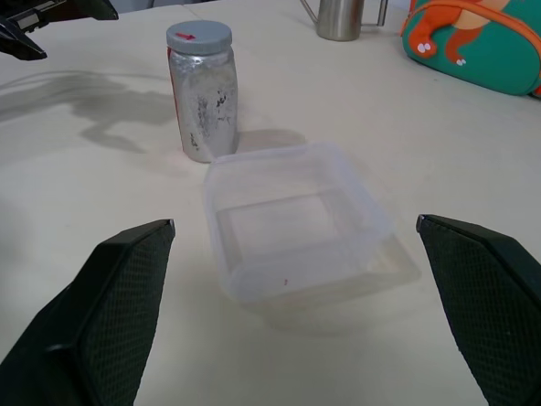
Input: The spot at pixel <500, 10> is how far from the camera?
Output: 44.1 centimetres from the camera.
Input: From the camera's point of view, which is nearer: the spot at pixel <488, 93> or the spot at pixel <86, 151>?
Output: The spot at pixel <86, 151>, by the look of it.
Input: Which one is more distant from the lens: the spot at pixel <154, 131> or the spot at pixel <128, 91>?
Output: The spot at pixel <128, 91> is farther.
Input: Which is the closer of the two, the spot at pixel <349, 27> or the spot at pixel <315, 150>?
Output: It looks like the spot at pixel <315, 150> is nearer.
